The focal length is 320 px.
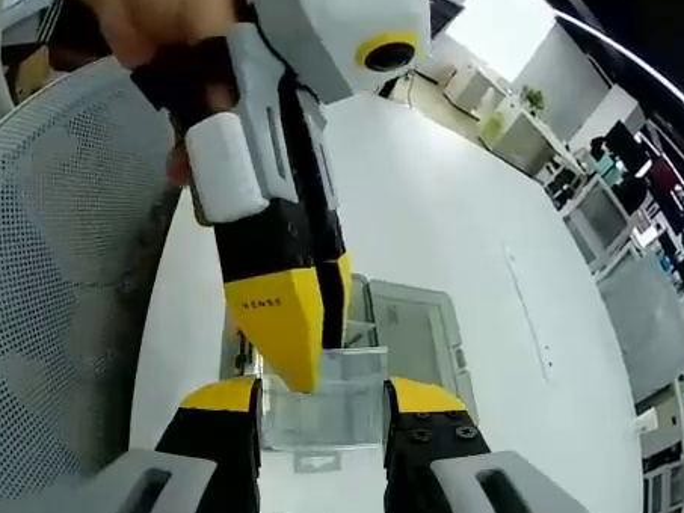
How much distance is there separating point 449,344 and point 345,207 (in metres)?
0.227

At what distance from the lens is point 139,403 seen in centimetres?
19.1

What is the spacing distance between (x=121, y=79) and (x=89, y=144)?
67 mm

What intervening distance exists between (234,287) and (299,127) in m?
0.085

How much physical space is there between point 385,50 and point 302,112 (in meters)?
0.050

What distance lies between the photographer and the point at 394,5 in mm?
86

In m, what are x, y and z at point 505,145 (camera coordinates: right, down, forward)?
(2.046, -1.325, 3.403)

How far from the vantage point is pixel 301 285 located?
103mm

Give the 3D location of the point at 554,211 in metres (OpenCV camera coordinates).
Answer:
(0.828, -0.157, 1.025)

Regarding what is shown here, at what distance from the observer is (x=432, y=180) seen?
61.7cm

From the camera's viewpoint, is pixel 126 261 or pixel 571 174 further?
pixel 571 174

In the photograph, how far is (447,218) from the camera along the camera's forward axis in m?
0.554

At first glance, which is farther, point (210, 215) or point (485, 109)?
point (485, 109)

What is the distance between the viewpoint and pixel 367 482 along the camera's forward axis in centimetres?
23.6

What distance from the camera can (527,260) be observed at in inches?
24.98

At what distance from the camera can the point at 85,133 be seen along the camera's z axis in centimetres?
17.8

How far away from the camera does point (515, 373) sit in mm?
405

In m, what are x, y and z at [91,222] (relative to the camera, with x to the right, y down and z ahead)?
(-0.211, -0.026, 0.208)

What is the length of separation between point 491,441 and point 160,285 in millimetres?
412

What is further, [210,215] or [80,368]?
[80,368]

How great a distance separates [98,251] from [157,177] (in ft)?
0.369

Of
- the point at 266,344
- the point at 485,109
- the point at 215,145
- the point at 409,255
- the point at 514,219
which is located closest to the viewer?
the point at 215,145

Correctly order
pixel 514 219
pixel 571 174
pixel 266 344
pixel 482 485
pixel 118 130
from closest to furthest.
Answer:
pixel 482 485, pixel 266 344, pixel 118 130, pixel 514 219, pixel 571 174
